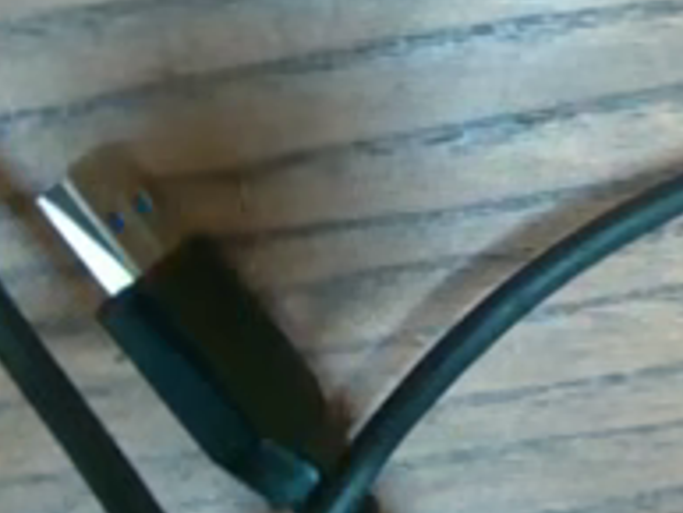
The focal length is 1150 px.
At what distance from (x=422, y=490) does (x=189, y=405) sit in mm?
32

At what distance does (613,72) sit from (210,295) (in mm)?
53

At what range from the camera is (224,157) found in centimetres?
13.0

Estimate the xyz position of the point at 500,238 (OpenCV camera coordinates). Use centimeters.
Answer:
(1.9, -0.2, 13.4)

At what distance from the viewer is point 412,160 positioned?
13.1 centimetres

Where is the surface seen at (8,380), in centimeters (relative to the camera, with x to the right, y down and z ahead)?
(-3.6, 1.4, 13.1)

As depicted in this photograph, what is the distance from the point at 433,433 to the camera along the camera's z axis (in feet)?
0.446

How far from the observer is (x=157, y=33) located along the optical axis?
0.127 meters

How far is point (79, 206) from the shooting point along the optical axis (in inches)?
5.03

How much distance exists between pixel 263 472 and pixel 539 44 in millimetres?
57

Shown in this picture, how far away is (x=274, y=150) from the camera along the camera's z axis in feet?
0.427

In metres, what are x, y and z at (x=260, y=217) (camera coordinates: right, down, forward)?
(-0.009, -0.004, 0.131)

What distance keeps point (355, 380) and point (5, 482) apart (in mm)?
41

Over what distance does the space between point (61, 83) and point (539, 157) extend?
53 mm

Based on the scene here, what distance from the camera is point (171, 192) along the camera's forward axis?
0.426 ft

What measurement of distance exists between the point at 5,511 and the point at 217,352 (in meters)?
0.033

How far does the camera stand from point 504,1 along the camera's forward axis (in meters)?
0.130

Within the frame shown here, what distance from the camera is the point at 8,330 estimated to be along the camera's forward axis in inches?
5.03
